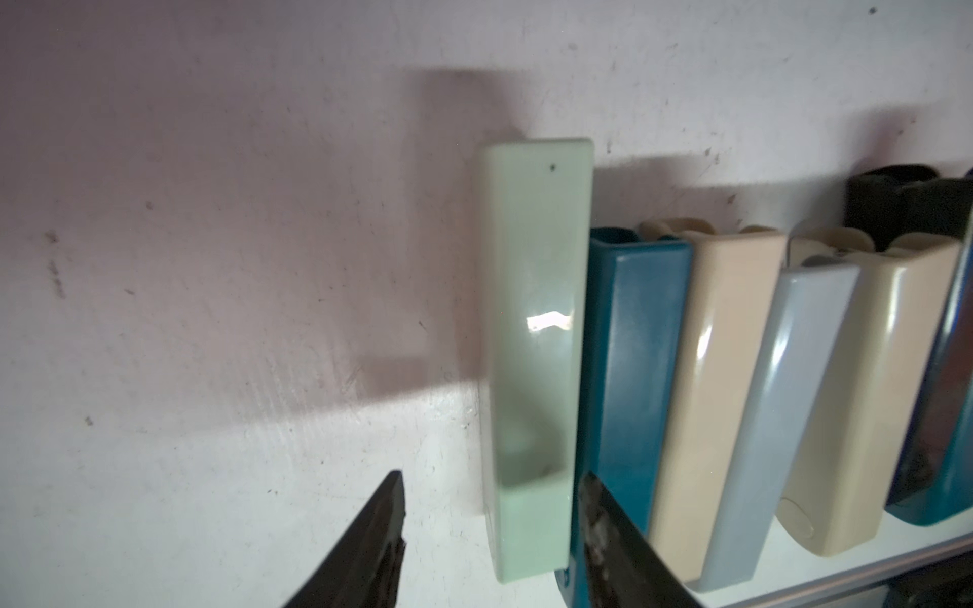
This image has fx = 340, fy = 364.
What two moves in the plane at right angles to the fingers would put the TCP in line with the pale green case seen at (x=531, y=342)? 12mm to the right and 38mm up
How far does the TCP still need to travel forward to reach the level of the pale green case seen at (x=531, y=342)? 13mm
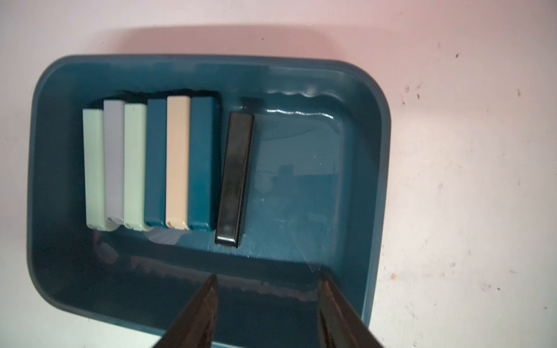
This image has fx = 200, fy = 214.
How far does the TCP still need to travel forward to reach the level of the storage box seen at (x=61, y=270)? 100mm
